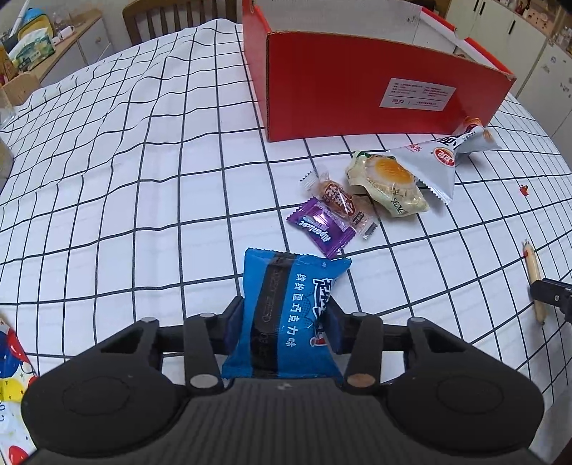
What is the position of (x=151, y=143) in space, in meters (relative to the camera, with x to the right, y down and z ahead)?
(-0.127, -0.092, 0.225)

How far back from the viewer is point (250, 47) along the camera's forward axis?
240mm

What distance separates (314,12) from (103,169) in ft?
1.083

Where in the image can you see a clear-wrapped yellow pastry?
(387, 182)

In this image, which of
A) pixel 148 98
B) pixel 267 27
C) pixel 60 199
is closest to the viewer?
pixel 267 27

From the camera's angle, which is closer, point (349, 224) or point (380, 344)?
point (380, 344)

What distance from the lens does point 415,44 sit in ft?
1.008

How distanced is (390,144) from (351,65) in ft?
0.324

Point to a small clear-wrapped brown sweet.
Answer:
(338, 195)

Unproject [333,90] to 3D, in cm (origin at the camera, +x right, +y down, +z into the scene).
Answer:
(4.0, -11.6, 18.4)

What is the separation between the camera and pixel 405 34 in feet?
0.984

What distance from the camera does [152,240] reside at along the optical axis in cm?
18.3

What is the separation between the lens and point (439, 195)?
0.621 ft

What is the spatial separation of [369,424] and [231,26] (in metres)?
0.534

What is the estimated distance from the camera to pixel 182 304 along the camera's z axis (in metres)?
0.164

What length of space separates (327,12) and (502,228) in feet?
1.140

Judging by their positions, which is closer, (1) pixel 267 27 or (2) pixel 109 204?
(1) pixel 267 27

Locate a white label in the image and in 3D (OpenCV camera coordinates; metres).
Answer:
(418, 94), at (0.122, -0.130, 0.193)

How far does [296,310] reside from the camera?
0.423ft

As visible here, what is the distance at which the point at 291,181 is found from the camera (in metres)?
0.211

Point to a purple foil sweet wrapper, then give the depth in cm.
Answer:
(321, 229), 18.6 cm
